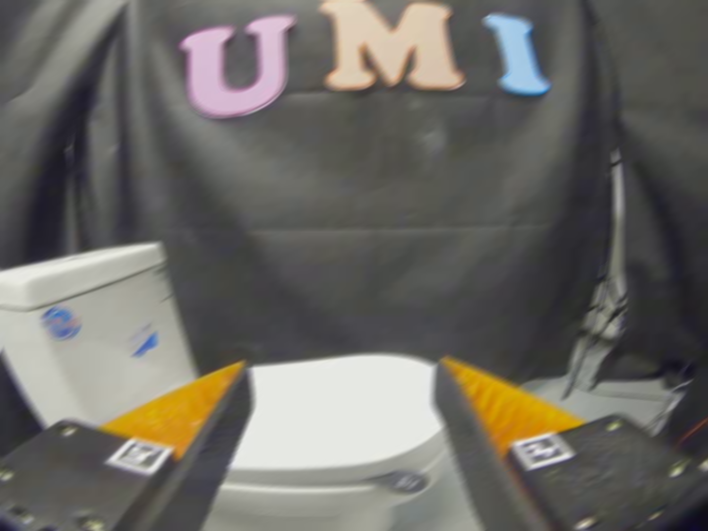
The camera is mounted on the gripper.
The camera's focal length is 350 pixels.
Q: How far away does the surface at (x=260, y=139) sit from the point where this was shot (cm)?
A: approximately 80.8 centimeters
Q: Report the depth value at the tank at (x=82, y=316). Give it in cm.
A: approximately 34.2 centimeters
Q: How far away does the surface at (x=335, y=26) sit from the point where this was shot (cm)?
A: approximately 73.5 centimeters
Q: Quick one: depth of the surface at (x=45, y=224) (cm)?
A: approximately 57.4 centimeters
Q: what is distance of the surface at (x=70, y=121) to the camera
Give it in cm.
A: approximately 61.2 centimeters
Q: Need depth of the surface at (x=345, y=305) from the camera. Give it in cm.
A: approximately 88.0 centimeters
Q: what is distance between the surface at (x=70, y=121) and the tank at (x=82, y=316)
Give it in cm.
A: approximately 68.6 centimeters
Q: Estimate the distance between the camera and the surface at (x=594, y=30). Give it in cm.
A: approximately 74.4 centimeters
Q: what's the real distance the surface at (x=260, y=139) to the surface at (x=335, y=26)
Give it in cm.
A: approximately 42.5 centimeters
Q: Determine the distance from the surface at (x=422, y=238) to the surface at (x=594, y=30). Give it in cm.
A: approximately 112.0 centimeters
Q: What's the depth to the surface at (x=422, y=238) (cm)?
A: approximately 86.1 centimeters
